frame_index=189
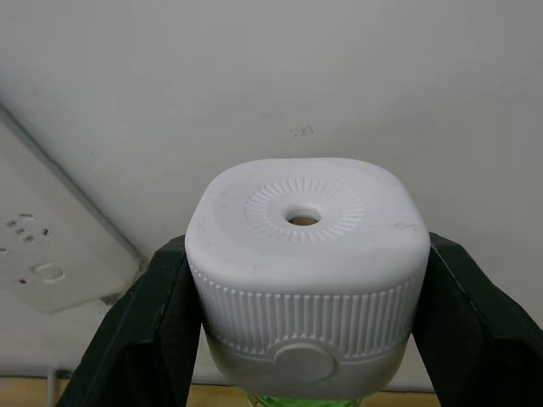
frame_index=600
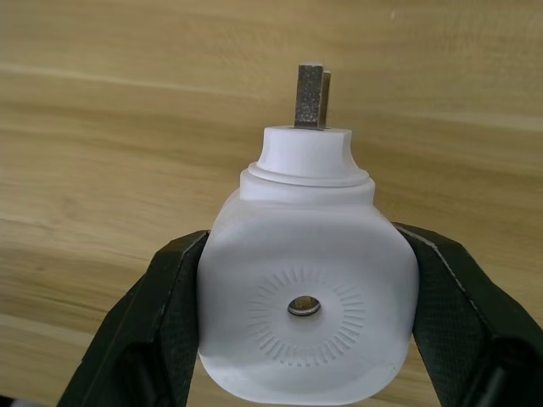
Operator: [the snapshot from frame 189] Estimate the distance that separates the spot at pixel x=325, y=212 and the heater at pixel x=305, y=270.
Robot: Somewhere around 23 mm.
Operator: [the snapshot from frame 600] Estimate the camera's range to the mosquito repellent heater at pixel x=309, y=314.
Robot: Approximately 85 mm.
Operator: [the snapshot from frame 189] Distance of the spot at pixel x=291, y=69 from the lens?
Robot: About 155 mm from the camera.
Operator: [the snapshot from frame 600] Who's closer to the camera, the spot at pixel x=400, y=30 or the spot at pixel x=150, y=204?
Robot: The spot at pixel x=400, y=30 is nearer the lens.
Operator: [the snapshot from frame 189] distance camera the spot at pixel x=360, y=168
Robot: I'd estimate 98 mm.
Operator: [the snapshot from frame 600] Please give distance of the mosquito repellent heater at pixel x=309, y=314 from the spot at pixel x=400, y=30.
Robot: 116 mm
